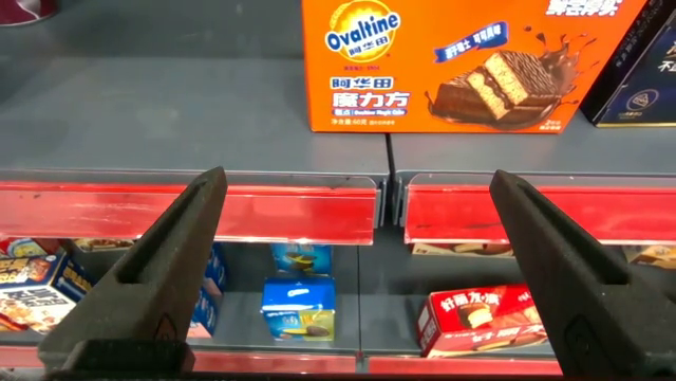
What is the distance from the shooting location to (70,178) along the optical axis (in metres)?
0.222

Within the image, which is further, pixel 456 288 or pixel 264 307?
pixel 456 288

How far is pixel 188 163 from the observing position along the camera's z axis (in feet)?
0.737

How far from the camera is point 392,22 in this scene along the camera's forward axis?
180 mm

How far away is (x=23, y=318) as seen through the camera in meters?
0.500

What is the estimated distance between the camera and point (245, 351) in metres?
0.544

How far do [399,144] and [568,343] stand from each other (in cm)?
16.2

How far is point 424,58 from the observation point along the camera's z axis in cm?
19.4

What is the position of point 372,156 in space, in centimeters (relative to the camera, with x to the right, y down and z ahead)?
(2.3, -2.2, 22.4)

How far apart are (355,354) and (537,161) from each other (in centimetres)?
43.1

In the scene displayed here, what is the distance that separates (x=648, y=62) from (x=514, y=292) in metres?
0.346

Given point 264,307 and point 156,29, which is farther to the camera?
point 264,307

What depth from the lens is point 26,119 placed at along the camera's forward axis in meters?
0.258

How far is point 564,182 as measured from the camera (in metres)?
0.210

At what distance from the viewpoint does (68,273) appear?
46.7cm

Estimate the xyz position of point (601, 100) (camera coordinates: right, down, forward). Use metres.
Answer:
(0.179, -0.061, 0.231)

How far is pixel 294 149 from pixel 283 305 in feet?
0.939

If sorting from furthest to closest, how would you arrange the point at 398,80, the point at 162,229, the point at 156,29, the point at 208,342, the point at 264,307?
the point at 208,342 → the point at 264,307 → the point at 156,29 → the point at 398,80 → the point at 162,229

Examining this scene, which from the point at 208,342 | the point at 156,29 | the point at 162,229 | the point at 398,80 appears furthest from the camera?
the point at 208,342

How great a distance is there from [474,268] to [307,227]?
0.486m

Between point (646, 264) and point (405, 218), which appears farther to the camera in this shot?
point (646, 264)

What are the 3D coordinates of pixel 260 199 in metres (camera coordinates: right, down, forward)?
(-0.046, 0.006, 0.212)

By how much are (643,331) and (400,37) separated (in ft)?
0.537
